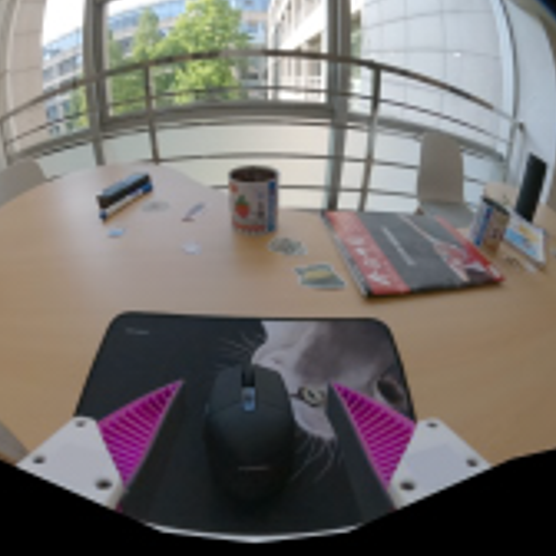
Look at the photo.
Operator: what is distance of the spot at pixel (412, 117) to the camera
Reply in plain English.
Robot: It's 1.52m away.
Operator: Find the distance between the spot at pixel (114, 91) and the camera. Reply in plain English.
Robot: Roughly 1.30m from the viewpoint.
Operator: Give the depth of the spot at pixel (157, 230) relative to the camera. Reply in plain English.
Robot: Estimated at 0.43m.
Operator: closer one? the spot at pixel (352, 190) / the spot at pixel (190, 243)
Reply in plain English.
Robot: I'd say the spot at pixel (190, 243).
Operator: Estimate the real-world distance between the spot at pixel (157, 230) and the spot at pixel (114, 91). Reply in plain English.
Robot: Looks like 1.61m.
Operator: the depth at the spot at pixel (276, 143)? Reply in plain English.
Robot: I'd estimate 1.61m.
